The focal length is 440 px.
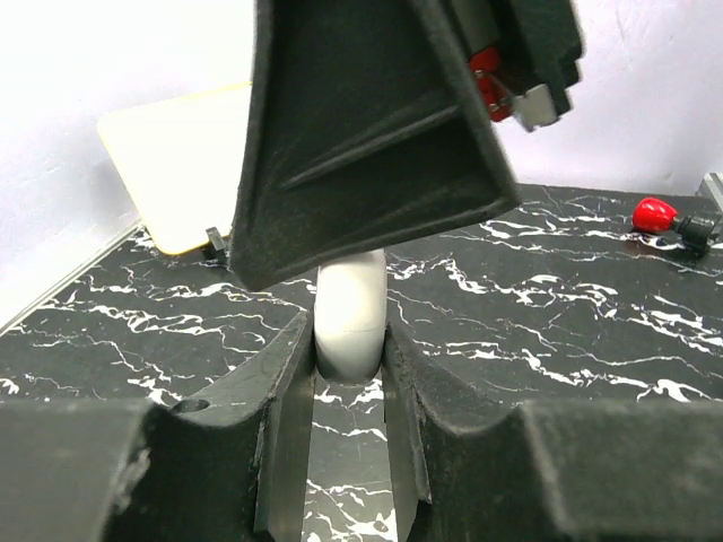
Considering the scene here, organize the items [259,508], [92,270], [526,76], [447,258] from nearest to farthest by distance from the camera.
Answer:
[259,508], [526,76], [447,258], [92,270]

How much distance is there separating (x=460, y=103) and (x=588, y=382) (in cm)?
33.1

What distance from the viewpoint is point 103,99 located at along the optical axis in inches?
22.26

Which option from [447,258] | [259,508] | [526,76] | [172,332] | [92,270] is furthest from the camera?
[92,270]

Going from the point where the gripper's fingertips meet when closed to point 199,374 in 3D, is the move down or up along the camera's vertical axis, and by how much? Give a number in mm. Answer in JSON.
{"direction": "down", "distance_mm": 68}

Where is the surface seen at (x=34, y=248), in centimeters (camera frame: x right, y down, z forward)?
(-36.9, -2.9, 50.7)

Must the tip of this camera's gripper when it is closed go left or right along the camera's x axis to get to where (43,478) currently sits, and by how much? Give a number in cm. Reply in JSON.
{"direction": "left", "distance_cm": 1.9}

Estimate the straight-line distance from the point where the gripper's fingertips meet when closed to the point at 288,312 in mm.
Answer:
296

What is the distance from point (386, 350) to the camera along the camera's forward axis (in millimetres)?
117

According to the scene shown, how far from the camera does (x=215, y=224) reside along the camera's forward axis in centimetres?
51.7

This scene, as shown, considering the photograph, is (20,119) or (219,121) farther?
(219,121)

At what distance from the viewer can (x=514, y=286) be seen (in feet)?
1.456

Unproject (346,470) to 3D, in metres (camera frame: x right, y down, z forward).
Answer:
(-0.005, 0.135, 0.303)

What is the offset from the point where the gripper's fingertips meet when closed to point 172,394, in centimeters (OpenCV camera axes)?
(-14.9, 8.2, 21.8)

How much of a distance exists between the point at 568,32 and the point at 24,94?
57.7cm

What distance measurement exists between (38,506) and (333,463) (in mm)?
303

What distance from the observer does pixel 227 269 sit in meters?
0.506

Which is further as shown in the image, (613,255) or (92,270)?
(92,270)

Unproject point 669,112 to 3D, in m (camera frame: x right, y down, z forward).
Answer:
(0.402, -0.206, 0.556)

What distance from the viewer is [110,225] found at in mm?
597

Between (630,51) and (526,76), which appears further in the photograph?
(630,51)

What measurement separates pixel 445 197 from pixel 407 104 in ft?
0.072

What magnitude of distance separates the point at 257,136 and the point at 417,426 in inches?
2.87

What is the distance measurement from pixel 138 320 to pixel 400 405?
16.88 inches

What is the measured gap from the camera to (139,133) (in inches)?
21.14

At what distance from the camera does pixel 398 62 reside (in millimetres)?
91

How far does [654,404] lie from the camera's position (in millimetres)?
33
